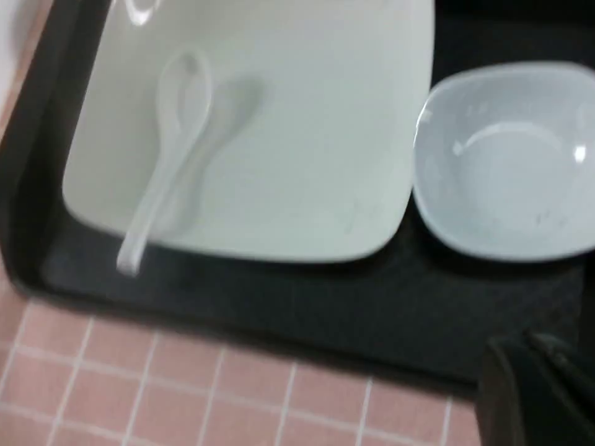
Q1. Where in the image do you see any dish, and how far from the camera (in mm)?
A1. (527,161), 360mm

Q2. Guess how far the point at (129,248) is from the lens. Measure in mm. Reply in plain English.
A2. Maybe 365mm.

